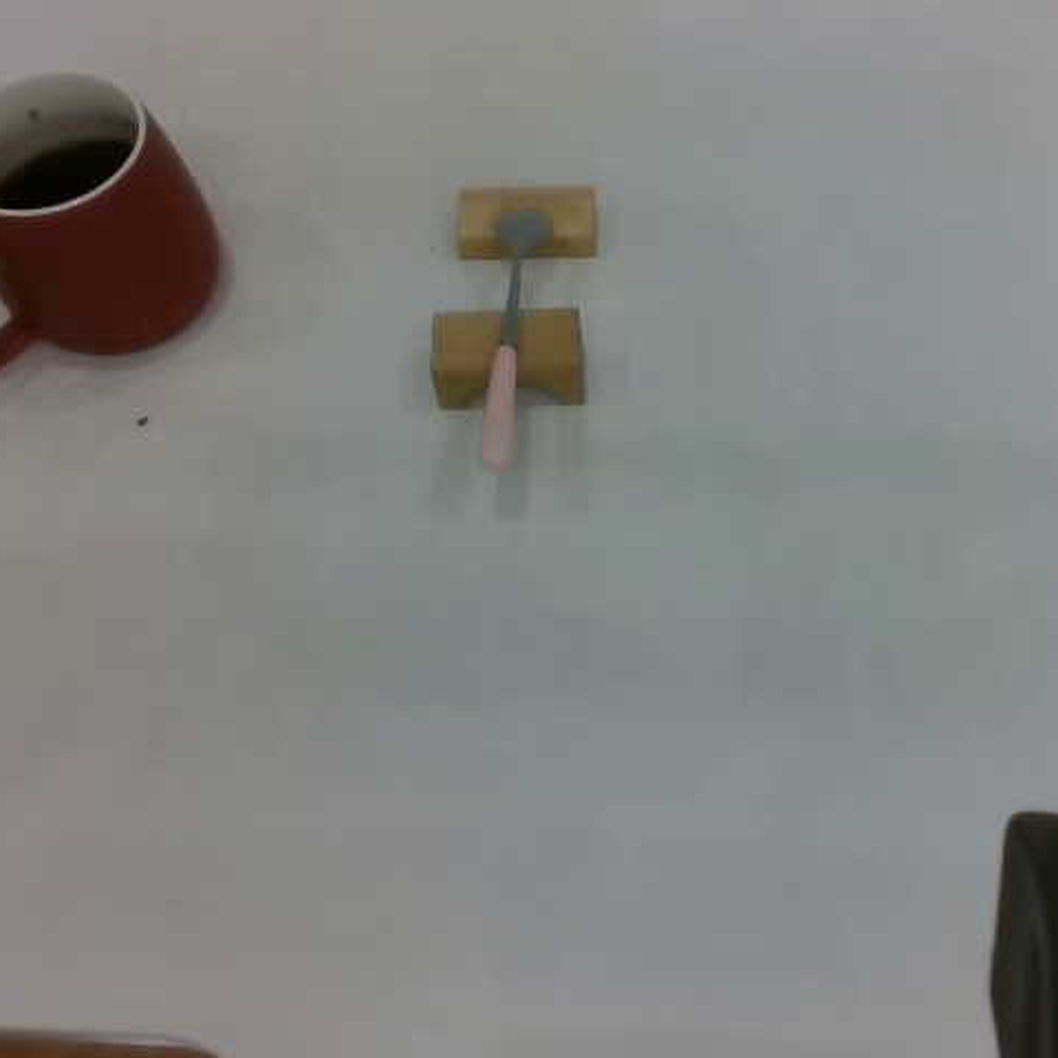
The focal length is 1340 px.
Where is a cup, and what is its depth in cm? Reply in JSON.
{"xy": [87, 219], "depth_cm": 52.4}
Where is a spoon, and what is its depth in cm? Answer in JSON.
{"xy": [505, 353], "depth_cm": 55.0}
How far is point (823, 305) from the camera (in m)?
0.602
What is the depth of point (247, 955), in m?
0.463
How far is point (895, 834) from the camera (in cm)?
48.4
